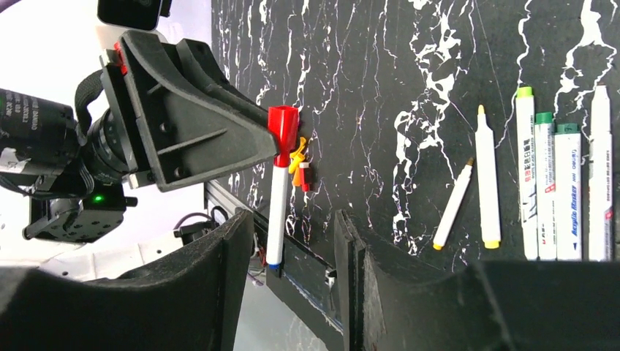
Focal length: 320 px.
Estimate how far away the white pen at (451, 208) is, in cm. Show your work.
True span ≈ 8.8 cm
Endpoints: (436, 249), (471, 158)
Span in the image = sqrt((471 - 436)^2 + (249 - 158)^2) = 97 px
Distance = focal length * true span / span in the image = 320 * 8.8 / 97 = 29.0 cm
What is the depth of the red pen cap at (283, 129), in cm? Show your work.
True span ≈ 3.4 cm
Endpoints: (283, 106), (283, 167)
Span in the image = 167 - 106 = 61 px
Distance = focal length * true span / span in the image = 320 * 3.4 / 61 = 17.8 cm
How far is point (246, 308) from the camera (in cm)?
71.8
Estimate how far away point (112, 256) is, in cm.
46.2
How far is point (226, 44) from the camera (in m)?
0.66
